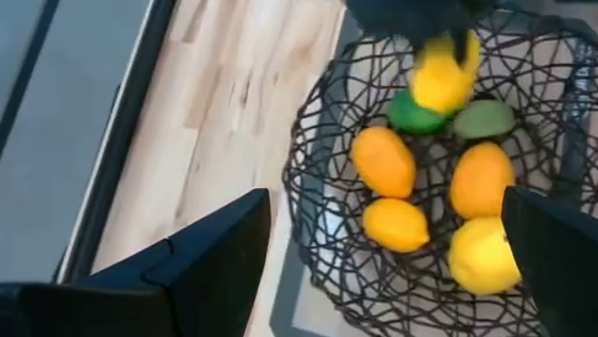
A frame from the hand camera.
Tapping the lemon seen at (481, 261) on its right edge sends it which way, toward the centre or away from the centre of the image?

toward the centre

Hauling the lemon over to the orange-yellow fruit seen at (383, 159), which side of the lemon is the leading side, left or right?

left

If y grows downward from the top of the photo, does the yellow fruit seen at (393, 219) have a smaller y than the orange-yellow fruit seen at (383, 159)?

no

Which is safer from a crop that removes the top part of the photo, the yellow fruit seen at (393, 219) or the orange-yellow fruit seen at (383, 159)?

the yellow fruit

